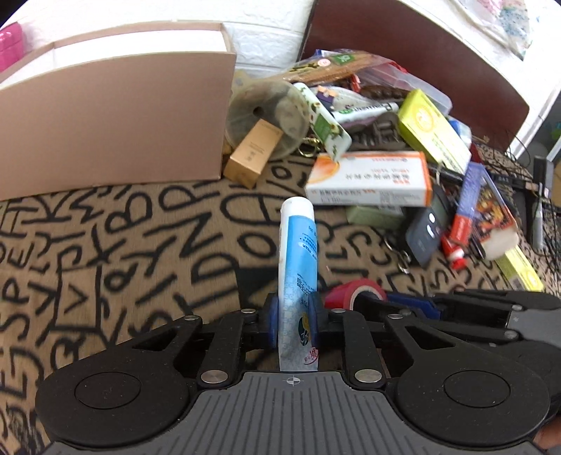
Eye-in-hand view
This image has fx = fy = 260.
> Length of the straight line joining the open cardboard box at (x=112, y=130) and pixel (x=340, y=193)?
200 millimeters.
> What depth would a depth sensor at the camera report for the letter-patterned cloth at (x=123, y=252)?
164 millimeters.
> Is pixel (x=431, y=111) nearer the camera than pixel (x=255, y=229), or is it the reverse?
Pixel (x=255, y=229).
> Can you tell how far pixel (x=279, y=14) is from the camera?
308 millimeters.
> please estimate depth for the open cardboard box at (x=112, y=130)
155 millimeters.
> Distance of pixel (x=468, y=265) from the lens?
259 millimeters.
